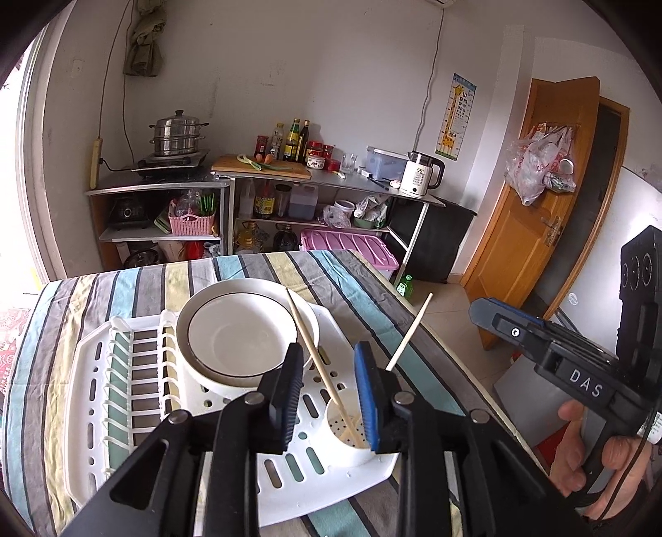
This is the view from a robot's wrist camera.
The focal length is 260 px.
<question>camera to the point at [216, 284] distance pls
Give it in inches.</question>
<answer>11.4 in</answer>
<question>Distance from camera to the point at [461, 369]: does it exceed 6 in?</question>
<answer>yes</answer>
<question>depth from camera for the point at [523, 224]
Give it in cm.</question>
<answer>127.4 cm</answer>
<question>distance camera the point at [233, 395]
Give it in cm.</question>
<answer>20.1 cm</answer>
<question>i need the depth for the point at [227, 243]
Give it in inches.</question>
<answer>44.7 in</answer>
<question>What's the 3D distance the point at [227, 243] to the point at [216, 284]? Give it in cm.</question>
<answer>93.0 cm</answer>
